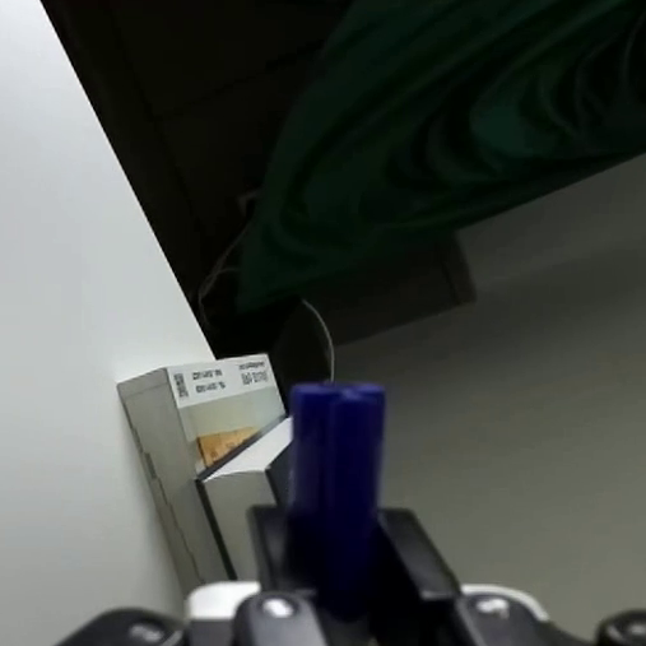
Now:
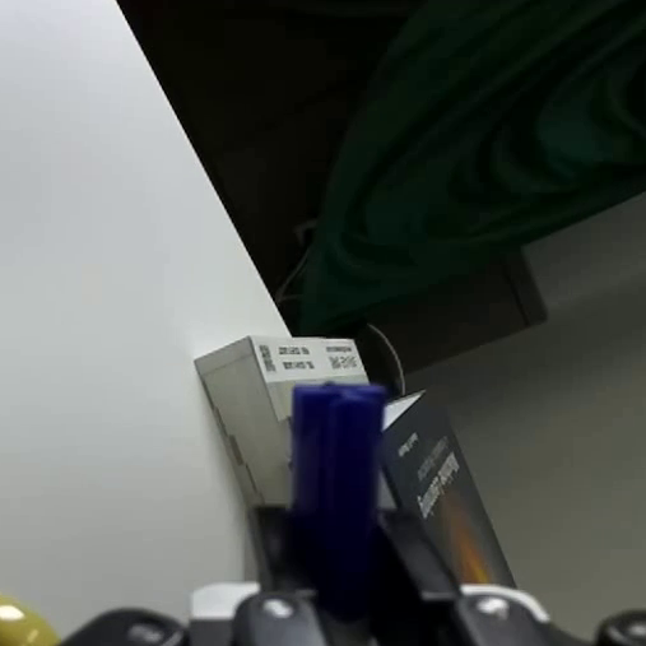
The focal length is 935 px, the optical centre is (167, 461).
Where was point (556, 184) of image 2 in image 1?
[485, 175]
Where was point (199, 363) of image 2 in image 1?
[121, 387]
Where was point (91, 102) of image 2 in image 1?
[31, 148]
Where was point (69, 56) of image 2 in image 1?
[12, 105]
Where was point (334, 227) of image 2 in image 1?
[273, 205]
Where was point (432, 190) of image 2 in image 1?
[369, 174]
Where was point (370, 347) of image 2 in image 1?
[301, 327]
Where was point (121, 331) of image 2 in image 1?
[51, 366]
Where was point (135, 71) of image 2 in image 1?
[74, 108]
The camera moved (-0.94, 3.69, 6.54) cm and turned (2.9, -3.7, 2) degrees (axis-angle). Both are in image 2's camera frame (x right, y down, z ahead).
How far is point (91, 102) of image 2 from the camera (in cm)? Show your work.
Match in image 1: (31, 148)
Lens distortion: small
Without the rotation = (31, 148) rotated by (-2.9, 3.7, -2) degrees = (84, 206)
Disparity in y = 206 - 102 = 104 px
Pixels from centre = 206 - 461 = -255 px
Depth = (focal length × move down - pixels from centre × move ahead) / disparity = (935 × 3.69 - (-255) × 6.54) / 104 = (3450.15 - (-1667.7)) / 104 = 5117.85 / 104 = 49.2 cm
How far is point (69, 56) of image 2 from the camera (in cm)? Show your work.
Match in image 1: (12, 105)
Lens distortion: small
Without the rotation = (12, 105) rotated by (-2.9, 3.7, -2) degrees = (64, 165)
Disparity in y = 165 - 56 = 109 px
Pixels from centre = 165 - 461 = -296 px
Depth = (focal length × move down - pixels from centre × move ahead) / disparity = (935 × 3.69 - (-296) × 6.54) / 109 = (3450.15 - (-1935.84)) / 109 = 5385.99 / 109 = 49.4 cm
